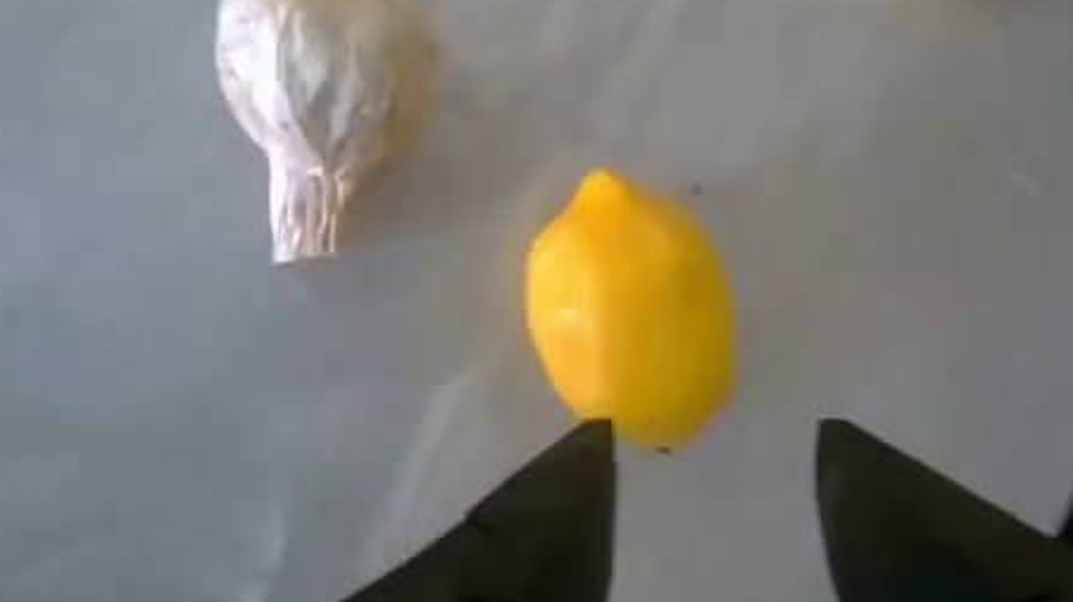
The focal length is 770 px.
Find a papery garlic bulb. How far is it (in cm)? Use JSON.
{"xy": [319, 77], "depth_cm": 15.2}
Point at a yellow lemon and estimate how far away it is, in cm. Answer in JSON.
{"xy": [631, 312], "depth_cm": 17.4}
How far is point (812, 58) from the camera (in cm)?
22.5
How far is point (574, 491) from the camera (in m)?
0.080
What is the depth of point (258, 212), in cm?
18.6
